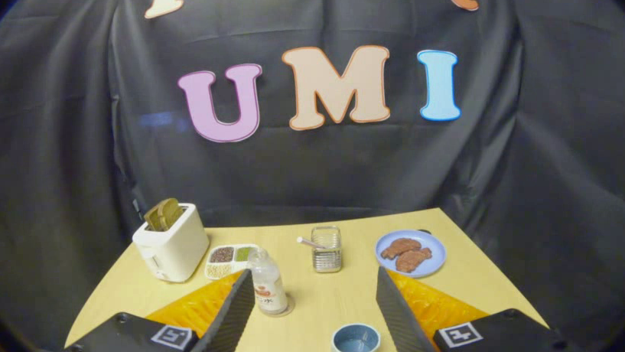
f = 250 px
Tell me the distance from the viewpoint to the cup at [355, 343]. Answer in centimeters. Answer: It's roughly 35 centimeters from the lens.
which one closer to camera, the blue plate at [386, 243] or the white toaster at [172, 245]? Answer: That would be the white toaster.
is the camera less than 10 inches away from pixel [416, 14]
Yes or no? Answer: No.
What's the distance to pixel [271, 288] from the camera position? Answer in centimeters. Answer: 42 centimeters, roughly.
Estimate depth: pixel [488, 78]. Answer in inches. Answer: Its depth is about 29 inches.
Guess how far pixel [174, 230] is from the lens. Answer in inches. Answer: 21 inches, roughly.
